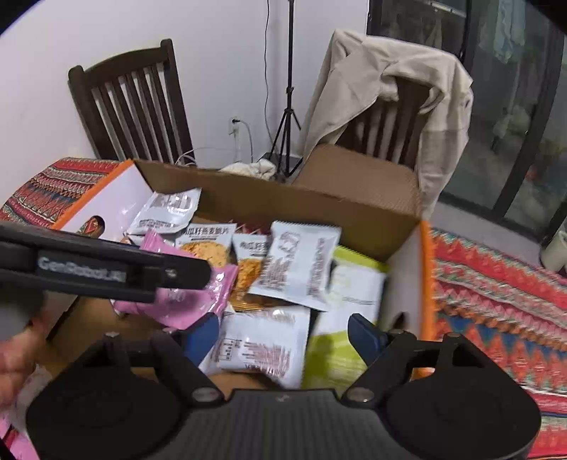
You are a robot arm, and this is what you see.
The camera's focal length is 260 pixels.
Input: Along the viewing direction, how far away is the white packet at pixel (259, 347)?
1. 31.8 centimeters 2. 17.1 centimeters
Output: 2
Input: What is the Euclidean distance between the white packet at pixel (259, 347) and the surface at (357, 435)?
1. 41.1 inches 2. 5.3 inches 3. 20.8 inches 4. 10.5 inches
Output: 2
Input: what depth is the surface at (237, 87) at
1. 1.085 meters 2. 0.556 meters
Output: 1
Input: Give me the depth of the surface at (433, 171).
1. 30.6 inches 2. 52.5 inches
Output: 1
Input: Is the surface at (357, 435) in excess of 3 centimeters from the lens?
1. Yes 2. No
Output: 1
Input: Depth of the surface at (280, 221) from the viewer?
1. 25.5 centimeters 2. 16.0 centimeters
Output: 1
